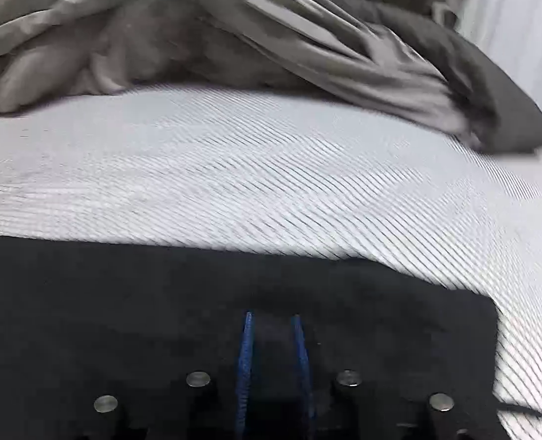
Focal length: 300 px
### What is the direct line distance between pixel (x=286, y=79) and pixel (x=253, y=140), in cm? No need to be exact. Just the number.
21

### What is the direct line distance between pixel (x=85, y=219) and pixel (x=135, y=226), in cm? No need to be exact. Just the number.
5

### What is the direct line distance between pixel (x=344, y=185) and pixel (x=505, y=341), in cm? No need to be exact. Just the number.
22

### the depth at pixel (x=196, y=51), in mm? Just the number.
489

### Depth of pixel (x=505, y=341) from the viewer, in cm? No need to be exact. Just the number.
17

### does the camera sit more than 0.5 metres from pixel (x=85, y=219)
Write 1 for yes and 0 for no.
0

